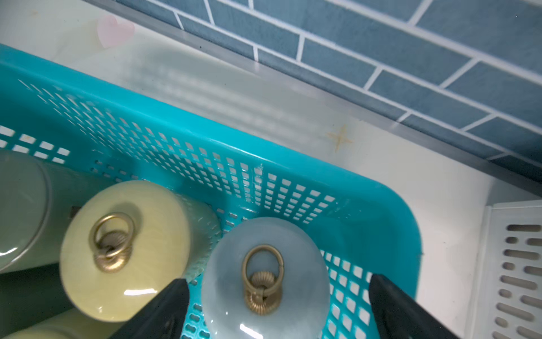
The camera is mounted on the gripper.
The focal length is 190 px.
1. How should the TCP move, along its own three axes, to reach the teal basket near (74,120)? Measure in centimetres.
Left: 18.2 cm / up: 5.2 cm / forward: 10.7 cm
2. How far must you still advance to be level with the pink heart near (115,32)? Measure in centimetres.
Around 27.3 cm
3. Relative to my fingertips, how far to the side is the pink heart near (115,32)? Measure in centimetres.
Left: 23.8 cm
4. What's the vertical misalignment between the gripper heading and the pink heart near (115,32), seen in the wrist cam? Measure in centimetres.
Up: 13.7 cm
